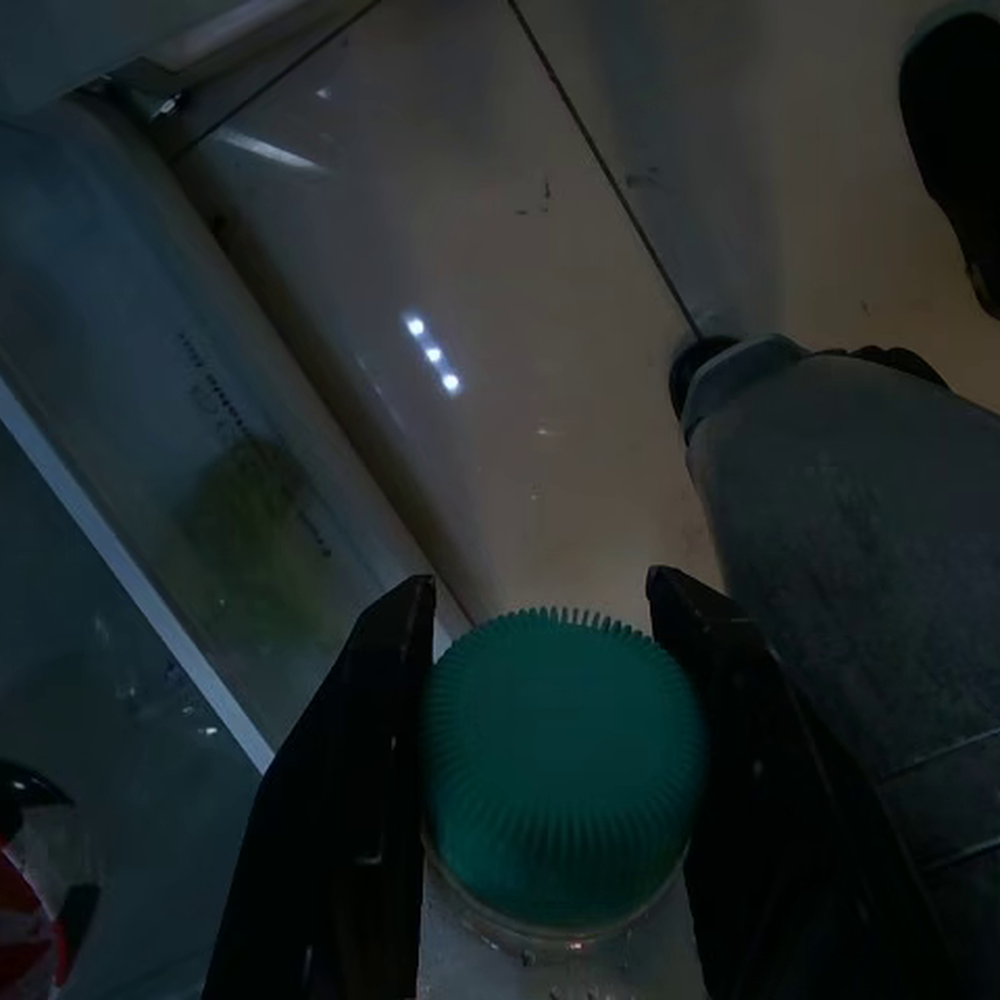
For the green ribbed cap at [561, 719], the width is 2.6 centimetres.
Along the camera's viewing axis, the green ribbed cap at [561, 719] is 8.0 centimetres out.
